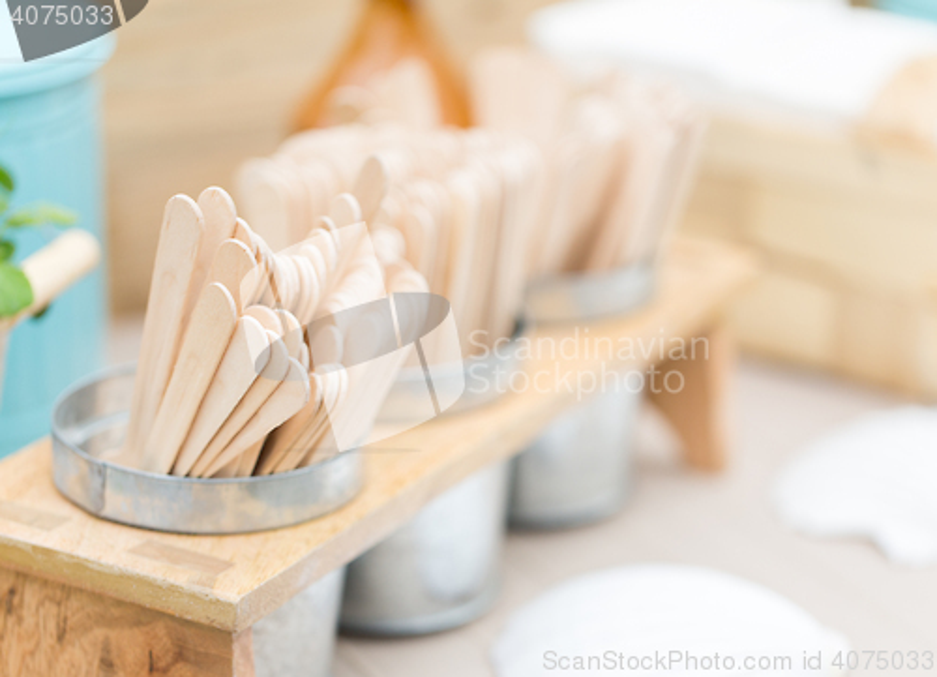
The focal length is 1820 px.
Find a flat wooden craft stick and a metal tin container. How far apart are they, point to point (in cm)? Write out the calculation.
Flat wooden craft stick: at (163, 319), depth ≈ 57.3 cm
Metal tin container: at (177, 494), depth ≈ 57.7 cm
Offset across the image ≈ 5.5 cm
Depth offset = 57.7 − 57.3 = 0.4 cm
Straight-line distance = √(offset across the image² + depth offset²) = √(5.5² + 0.4²) = 5.5 cm
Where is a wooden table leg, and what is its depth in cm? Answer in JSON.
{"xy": [699, 398], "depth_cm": 83.6}
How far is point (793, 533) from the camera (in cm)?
78.8
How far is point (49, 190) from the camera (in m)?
0.720
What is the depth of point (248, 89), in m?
1.065
